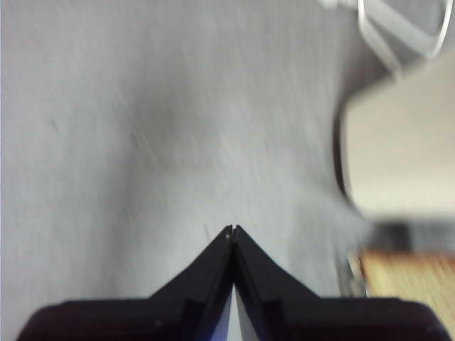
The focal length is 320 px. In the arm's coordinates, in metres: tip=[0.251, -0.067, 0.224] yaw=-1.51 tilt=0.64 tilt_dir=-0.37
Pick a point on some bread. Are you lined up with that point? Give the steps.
Bread: pixel (412, 285)
Spot straight below the gripper: (171, 245)
Gap right in the picture ≈ 0.238 m
Gap up in the picture ≈ -0.042 m
Picture right, in the arm's axes = (cos(yaw), sin(yaw)) = (cos(-1.51), sin(-1.51)) = (0.061, -0.998)
Picture up, in the arm's axes = (-sin(yaw), cos(yaw)) = (0.998, 0.061)
Move = gap right × picture right + gap up × picture up = 0.238 × (0.061, -0.998) + (-0.042) × (0.998, 0.061) = (-0.027, -0.240) m
Goal = tip + move = (0.251, -0.067) + (-0.027, -0.240) = (0.224, -0.307) m
Length of the move = √((-0.027)² + (-0.240)²) = 0.242 m
Lined up (within 0.02 m)? 0.242 ≥ 0.02, so no
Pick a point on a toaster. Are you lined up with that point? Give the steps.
Toaster: pixel (398, 149)
Spot straight below the gripper: (171, 245)
Gap right in the picture ≈ 0.192 m
Gap up in the picture ≈ 0.086 m
Picture right, in the arm's axes = (cos(yaw), sin(yaw)) = (cos(-1.51), sin(-1.51)) = (0.061, -0.998)
Picture up, in the arm's axes = (-sin(yaw), cos(yaw)) = (0.998, 0.061)
Move = gap right × picture right + gap up × picture up = 0.192 × (0.061, -0.998) + 0.086 × (0.998, 0.061) = (0.098, -0.186) m
Goal = tip + move = (0.251, -0.067) + (0.098, -0.186) = (0.349, -0.253) m
Length of the move = √(0.098² + (-0.186)²) = 0.210 m
Lined up (within 0.02 m)? 0.210 ≥ 0.02, so no
